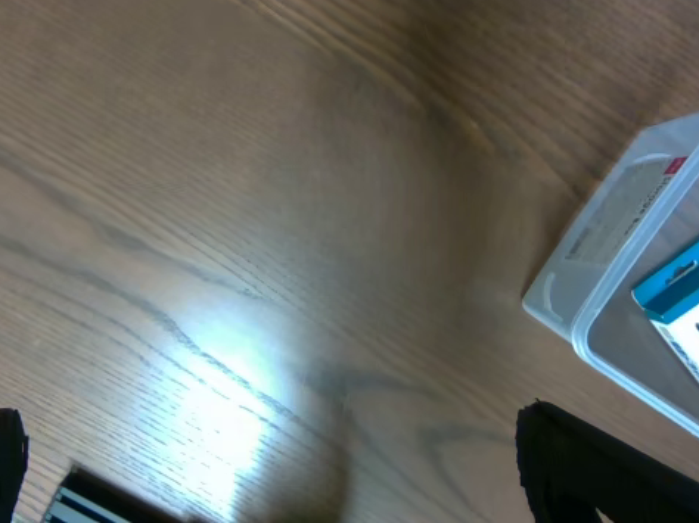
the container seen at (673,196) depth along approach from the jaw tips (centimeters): 17.7
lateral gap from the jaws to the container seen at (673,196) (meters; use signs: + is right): +0.213
